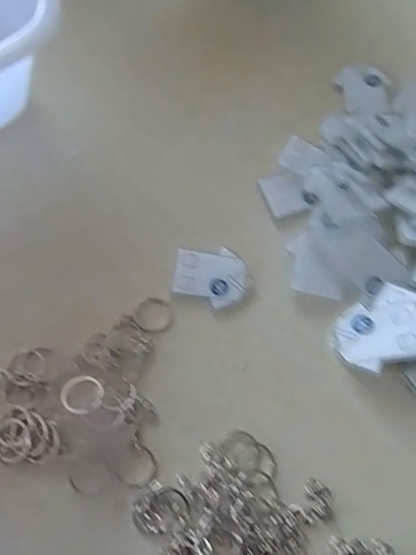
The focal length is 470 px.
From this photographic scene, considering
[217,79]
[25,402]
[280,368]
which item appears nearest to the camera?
[25,402]

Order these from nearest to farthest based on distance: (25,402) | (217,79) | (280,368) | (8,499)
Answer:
(8,499) → (25,402) → (280,368) → (217,79)

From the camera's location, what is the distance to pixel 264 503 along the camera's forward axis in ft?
0.872

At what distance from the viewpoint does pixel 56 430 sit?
0.266m

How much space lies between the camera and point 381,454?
0.291 m

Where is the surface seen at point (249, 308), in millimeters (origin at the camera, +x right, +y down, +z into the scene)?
(27, 22, 322)

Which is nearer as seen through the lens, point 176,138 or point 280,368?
point 280,368

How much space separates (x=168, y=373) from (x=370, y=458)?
13.2cm

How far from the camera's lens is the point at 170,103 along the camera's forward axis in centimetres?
54.4

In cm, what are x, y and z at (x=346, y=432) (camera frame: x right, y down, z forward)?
(8.4, 9.5, 29.2)

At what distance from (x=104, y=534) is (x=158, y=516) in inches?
1.30

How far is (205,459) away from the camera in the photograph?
0.899 ft

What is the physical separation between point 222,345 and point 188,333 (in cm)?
2.4

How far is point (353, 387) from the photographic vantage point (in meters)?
0.302

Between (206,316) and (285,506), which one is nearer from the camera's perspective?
(285,506)

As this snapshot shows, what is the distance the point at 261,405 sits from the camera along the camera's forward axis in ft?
0.962

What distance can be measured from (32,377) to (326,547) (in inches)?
7.83

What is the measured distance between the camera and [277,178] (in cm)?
36.5

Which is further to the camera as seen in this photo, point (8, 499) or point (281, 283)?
point (281, 283)

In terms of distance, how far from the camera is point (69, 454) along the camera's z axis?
26.3 centimetres

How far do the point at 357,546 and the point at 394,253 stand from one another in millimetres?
185

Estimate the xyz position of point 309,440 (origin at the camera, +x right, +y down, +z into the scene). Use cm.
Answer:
(6.1, 9.9, 28.7)

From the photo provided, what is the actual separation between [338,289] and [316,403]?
0.260ft
